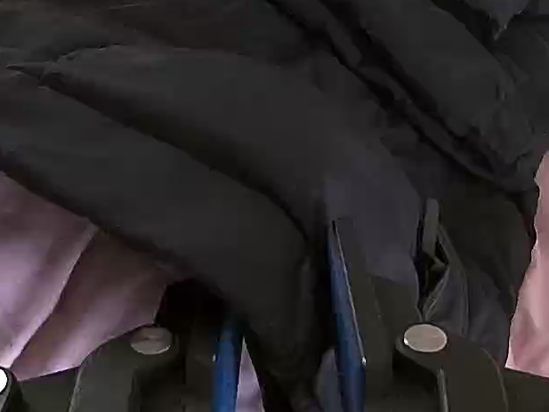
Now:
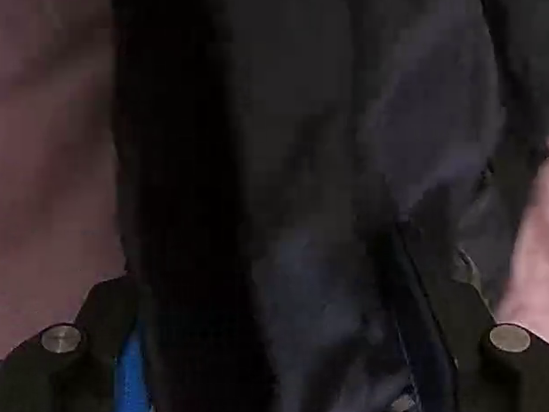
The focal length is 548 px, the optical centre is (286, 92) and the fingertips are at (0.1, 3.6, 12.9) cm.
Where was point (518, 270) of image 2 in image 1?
[534, 315]
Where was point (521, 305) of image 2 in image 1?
out of view
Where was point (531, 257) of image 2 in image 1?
out of view
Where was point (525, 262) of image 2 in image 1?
[540, 302]
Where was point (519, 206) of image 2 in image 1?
[512, 257]
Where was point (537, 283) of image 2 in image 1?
out of view
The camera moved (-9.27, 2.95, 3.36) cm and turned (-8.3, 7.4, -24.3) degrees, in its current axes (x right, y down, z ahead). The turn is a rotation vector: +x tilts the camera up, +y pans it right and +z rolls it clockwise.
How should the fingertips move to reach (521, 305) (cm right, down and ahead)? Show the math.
Same point in image 1: out of view, so can't triangulate
Estimated depth ≈ 29.7 cm
Right of the camera ≈ 14.5 cm
Down from the camera ≈ 13.2 cm
From the fingertips = (right, down, depth) - fingertips = (14.5, 13.2, 29.7) - (0.1, 3.6, 12.9) = (14.4, 9.6, 16.8) cm
Between the fingers? no
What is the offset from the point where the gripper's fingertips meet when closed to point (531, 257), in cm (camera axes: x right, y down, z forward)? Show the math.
Same point in image 1: out of view, so can't triangulate
Estimated depth ≈ 32.7 cm
Right of the camera ≈ 16.4 cm
Down from the camera ≈ 11.0 cm
From the fingertips = (right, down, depth) - fingertips = (16.4, 11.0, 32.7) - (0.1, 3.6, 12.9) = (16.3, 7.4, 19.8) cm
Between the fingers? no
